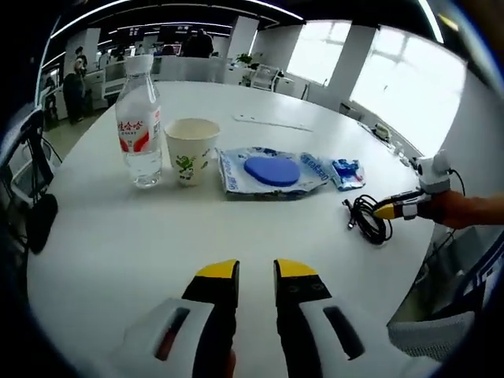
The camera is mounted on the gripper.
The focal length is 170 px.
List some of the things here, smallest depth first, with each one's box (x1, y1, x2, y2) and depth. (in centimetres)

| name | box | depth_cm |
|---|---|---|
| clear plastic bottle | [116, 54, 162, 188] | 12.6 |
| white paper cup | [165, 118, 220, 186] | 17.4 |
| wet wipes package | [217, 147, 332, 199] | 31.1 |
| small blue packet | [331, 159, 365, 191] | 36.4 |
| white ruler | [232, 114, 313, 132] | 45.7 |
| green potted plant | [236, 54, 253, 66] | 274.5 |
| gray mesh chair | [250, 65, 280, 91] | 277.6 |

